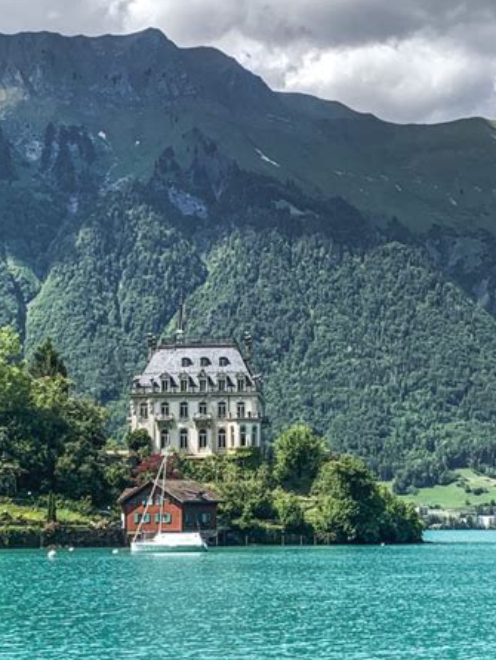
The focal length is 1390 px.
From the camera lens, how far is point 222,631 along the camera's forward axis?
69.8 m

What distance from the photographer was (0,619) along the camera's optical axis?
246ft

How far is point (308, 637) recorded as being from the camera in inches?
2661

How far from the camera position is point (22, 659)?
59.6 metres

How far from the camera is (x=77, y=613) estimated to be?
258ft

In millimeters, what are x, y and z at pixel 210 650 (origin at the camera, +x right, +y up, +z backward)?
(-1658, -14357, -62092)

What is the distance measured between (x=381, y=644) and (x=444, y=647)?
2990 millimetres

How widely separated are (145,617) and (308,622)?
910cm

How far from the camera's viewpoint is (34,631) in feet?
229

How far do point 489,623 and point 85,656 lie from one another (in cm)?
2607

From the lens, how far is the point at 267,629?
231 ft

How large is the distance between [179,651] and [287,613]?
18405 mm

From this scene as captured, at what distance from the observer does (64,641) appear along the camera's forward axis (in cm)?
6527

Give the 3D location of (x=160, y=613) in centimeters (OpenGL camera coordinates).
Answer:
(-496, -1612, -7891)

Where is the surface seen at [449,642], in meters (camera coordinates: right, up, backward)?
(9.71, -15.11, -66.60)

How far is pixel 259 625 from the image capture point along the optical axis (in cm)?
7246

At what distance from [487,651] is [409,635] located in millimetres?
7376

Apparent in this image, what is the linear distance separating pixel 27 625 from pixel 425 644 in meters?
21.0
